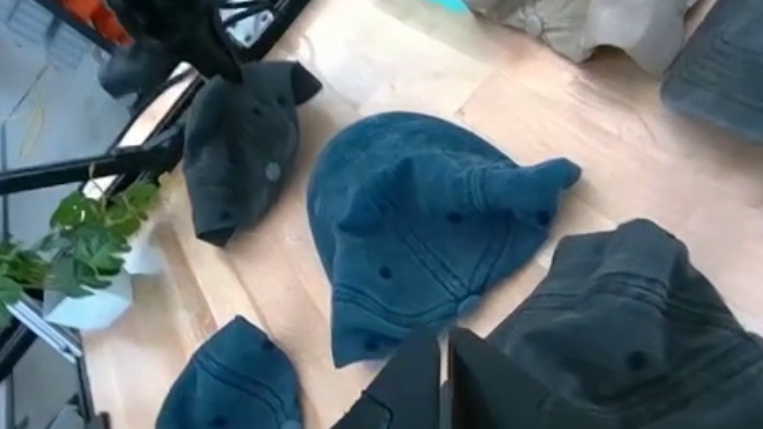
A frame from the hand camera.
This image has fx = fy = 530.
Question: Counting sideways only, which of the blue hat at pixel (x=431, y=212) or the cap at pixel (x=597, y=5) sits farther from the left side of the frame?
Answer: The cap.

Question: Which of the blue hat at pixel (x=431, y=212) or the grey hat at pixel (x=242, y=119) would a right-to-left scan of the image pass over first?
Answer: The blue hat.

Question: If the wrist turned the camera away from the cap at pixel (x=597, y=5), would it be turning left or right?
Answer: Left.

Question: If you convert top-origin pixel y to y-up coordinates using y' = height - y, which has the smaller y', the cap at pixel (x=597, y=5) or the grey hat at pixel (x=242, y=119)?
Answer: The grey hat.

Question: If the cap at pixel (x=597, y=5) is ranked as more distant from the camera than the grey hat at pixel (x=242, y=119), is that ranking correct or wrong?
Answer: Wrong.

